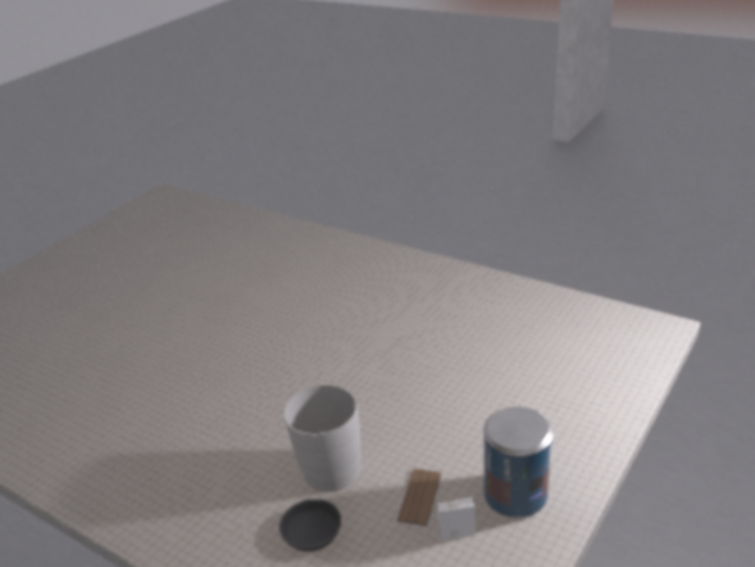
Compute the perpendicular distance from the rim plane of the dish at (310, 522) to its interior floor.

1 centimetre

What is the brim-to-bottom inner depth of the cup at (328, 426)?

10 centimetres

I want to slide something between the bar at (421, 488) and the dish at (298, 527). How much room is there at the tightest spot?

6 centimetres

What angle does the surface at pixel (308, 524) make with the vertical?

90 deg

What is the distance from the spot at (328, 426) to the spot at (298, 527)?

13 centimetres

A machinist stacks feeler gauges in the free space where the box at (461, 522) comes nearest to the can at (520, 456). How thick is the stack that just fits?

3 centimetres

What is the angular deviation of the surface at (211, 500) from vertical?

90 deg

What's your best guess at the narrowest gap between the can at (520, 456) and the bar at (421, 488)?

5 centimetres

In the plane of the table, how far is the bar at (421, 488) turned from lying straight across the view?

74 deg

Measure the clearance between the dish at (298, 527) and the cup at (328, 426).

2 centimetres

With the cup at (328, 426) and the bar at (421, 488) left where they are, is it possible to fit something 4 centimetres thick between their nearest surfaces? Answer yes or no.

Yes

